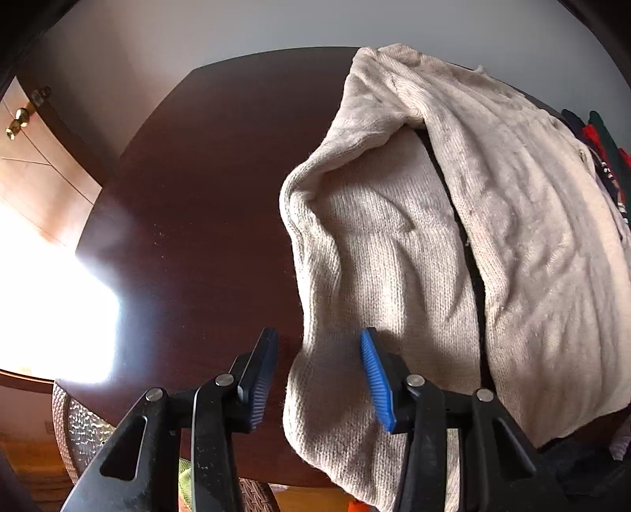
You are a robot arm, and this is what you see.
### The dark wooden table at (196, 196) is how far from the beige knit cardigan at (453, 220), in mm?
195 mm

### Which is farther from the spot the photo was taken from, the dark wooden table at (196, 196) or the spot at (170, 412)?
the dark wooden table at (196, 196)

### Which is at less depth: the spot at (360, 407) or the beige knit cardigan at (453, 220)?
the spot at (360, 407)

